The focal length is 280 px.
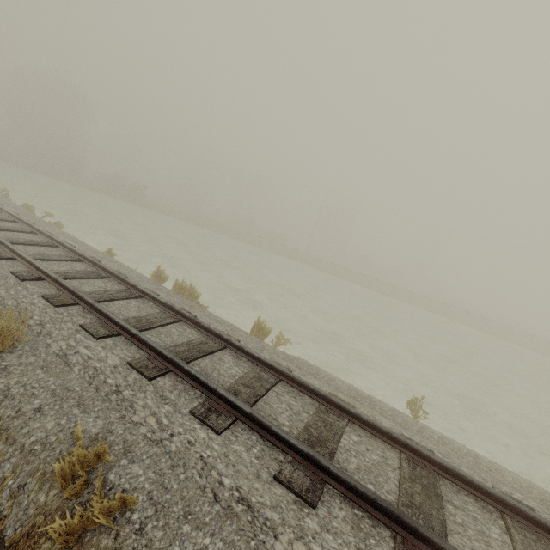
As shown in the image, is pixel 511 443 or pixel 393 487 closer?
pixel 393 487

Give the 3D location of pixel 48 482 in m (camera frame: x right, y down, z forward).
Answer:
(-2.28, 2.09, 2.77)

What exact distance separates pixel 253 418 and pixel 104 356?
2.63 metres

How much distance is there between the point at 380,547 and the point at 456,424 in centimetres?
768

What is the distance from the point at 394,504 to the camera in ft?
11.5

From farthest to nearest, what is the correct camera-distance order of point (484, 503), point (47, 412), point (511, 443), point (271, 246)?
point (271, 246) > point (511, 443) > point (484, 503) > point (47, 412)

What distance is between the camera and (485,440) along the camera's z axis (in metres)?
8.38

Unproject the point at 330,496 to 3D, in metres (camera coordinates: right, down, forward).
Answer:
(0.67, 2.67, 3.32)

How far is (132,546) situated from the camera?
8.05 feet

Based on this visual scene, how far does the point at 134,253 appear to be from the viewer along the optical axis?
634 inches

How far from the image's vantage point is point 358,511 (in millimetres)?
3244

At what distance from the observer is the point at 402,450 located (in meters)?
4.46

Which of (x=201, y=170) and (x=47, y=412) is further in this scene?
(x=201, y=170)

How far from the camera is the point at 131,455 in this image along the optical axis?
125 inches

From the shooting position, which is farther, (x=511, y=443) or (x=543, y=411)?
(x=543, y=411)

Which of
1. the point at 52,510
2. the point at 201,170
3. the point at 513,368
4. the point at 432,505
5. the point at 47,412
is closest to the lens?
the point at 52,510

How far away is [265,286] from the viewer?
18.8 metres

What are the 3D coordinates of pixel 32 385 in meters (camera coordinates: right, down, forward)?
(-3.25, 1.48, 3.68)

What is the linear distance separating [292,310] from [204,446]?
11.9 m
